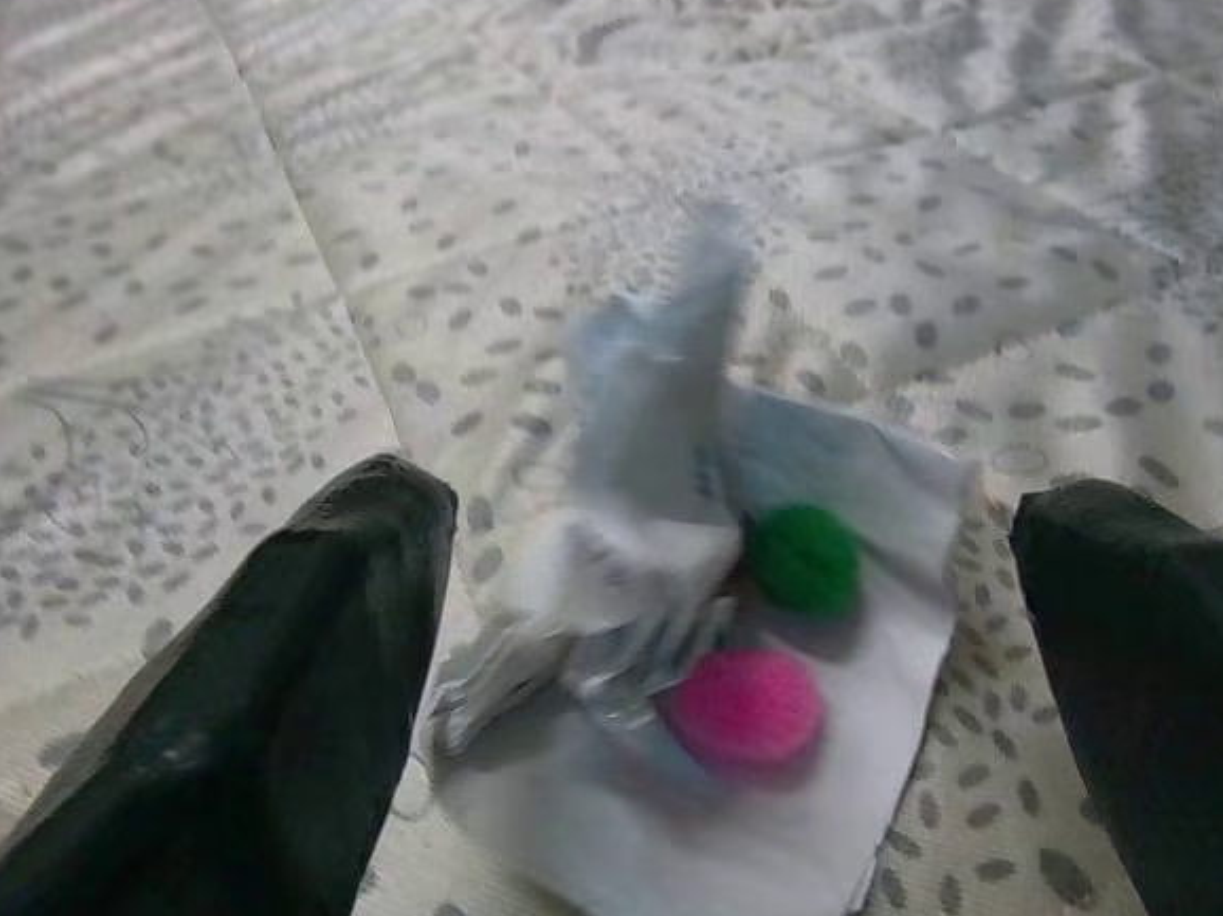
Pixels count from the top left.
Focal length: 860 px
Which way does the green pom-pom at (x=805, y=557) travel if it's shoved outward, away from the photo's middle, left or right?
right

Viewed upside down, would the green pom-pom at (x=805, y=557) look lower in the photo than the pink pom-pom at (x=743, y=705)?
yes

